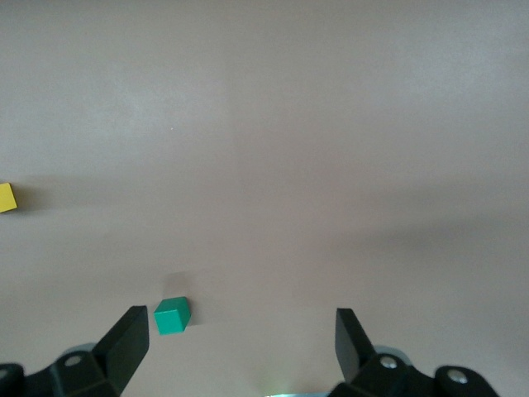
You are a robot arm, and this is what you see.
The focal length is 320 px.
Prompt: Do you know how wide the blue block at column 171, row 313 is? Measure in millimetres.
Response: 65

Prompt: How far would I have to move to get from the yellow block at column 8, row 203 to the blue block at column 171, row 313 in a straight line? Measure in millimetres.
Response: 370

Prompt: Distance of the yellow block at column 8, row 203 from the lens? Measure in millimetres.
Response: 595

